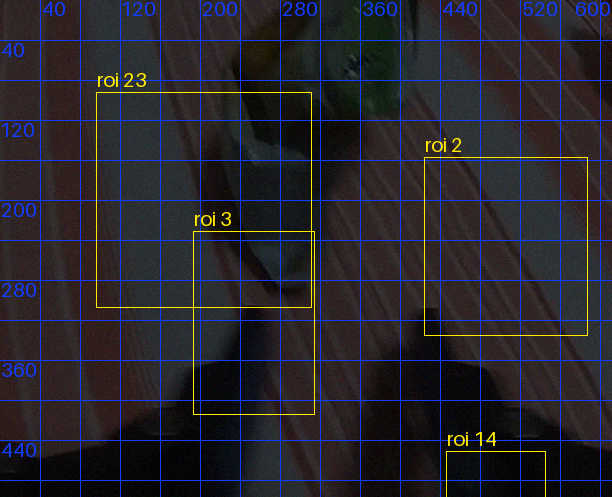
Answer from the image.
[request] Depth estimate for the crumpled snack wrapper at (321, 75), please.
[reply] 113mm
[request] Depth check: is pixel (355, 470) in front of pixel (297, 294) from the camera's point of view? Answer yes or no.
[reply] yes
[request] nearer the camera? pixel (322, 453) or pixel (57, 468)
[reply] pixel (57, 468)
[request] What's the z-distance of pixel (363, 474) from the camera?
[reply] 131mm
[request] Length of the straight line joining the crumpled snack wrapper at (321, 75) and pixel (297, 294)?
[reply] 65mm
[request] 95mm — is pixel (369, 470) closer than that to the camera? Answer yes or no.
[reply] no
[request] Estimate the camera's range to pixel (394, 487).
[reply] 130mm
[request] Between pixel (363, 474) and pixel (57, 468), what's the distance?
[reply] 81mm
